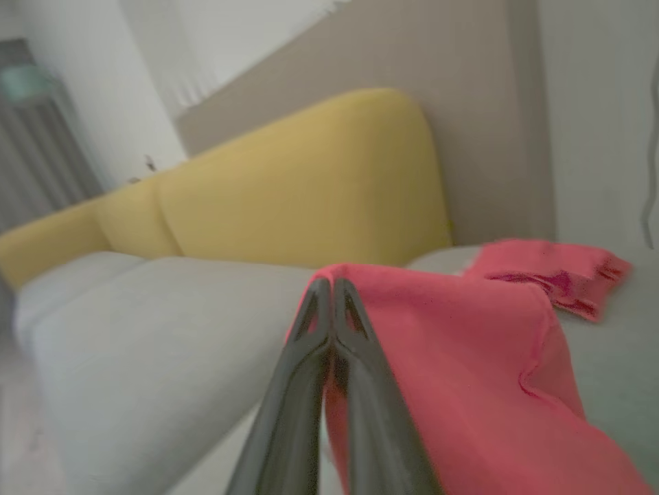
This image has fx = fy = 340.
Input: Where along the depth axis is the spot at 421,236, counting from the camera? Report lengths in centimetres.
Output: About 77.5 cm.
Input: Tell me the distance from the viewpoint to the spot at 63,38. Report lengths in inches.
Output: About 83.1 in.
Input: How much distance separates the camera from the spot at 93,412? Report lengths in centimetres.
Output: About 49.7 cm.
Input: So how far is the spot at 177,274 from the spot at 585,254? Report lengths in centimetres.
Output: About 99.6 cm.
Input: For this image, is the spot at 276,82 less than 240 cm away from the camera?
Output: Yes.
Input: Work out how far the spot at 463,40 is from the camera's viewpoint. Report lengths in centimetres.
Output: About 71.4 cm.
